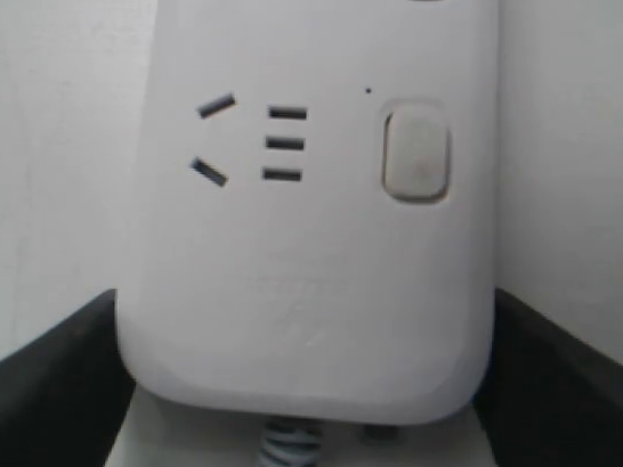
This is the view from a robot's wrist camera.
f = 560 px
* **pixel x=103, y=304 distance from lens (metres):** 0.11
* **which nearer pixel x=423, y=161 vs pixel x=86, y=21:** pixel x=423, y=161
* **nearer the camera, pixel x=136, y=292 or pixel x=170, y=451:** pixel x=136, y=292
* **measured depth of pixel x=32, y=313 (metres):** 0.14
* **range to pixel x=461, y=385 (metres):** 0.10
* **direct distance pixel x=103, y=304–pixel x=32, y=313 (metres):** 0.04
